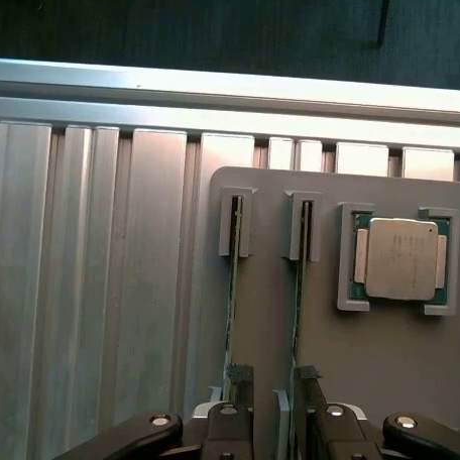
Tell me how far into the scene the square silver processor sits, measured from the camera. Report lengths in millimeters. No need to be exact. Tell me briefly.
I'd estimate 212 millimeters.
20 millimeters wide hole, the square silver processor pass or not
no
